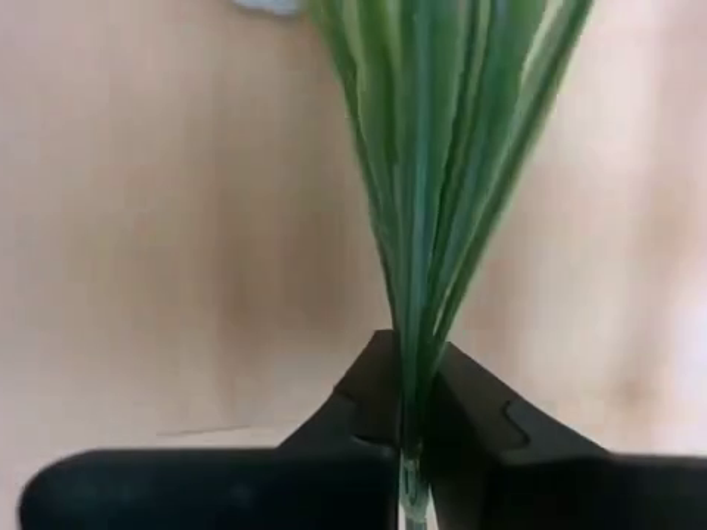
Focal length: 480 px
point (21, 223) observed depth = 10 cm
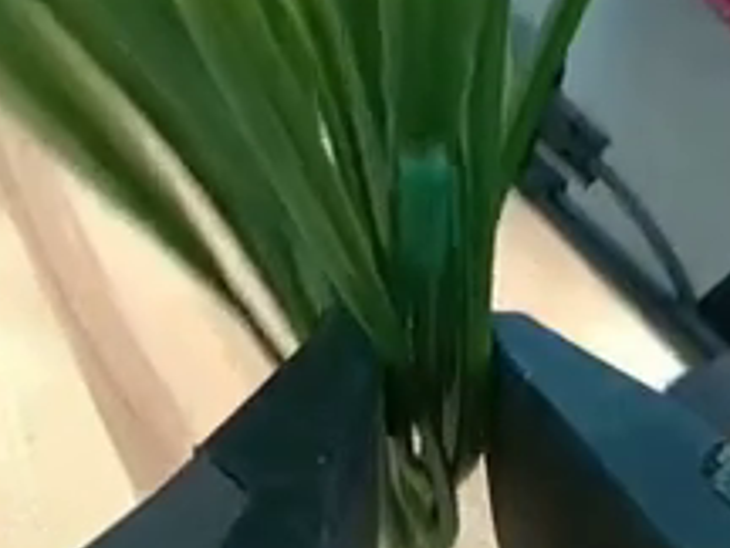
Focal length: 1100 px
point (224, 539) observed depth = 6 cm
